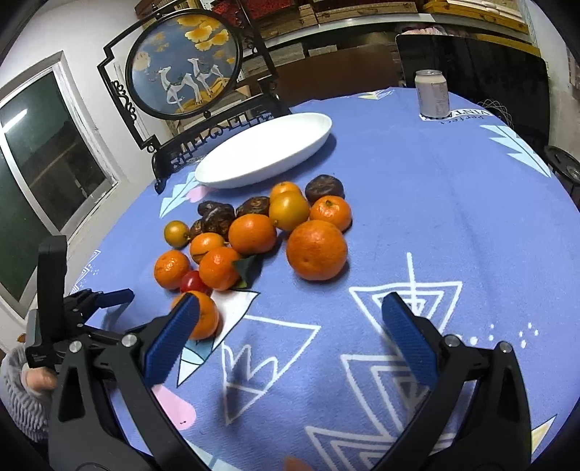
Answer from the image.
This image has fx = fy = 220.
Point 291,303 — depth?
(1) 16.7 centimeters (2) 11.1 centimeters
1

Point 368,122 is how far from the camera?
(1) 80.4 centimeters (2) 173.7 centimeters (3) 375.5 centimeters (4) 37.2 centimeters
4

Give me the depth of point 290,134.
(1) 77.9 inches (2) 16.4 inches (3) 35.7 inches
2

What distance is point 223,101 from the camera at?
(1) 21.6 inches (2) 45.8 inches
2

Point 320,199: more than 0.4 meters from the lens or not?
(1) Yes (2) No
2

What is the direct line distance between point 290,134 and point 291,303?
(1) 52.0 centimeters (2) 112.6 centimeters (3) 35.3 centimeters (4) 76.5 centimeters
3

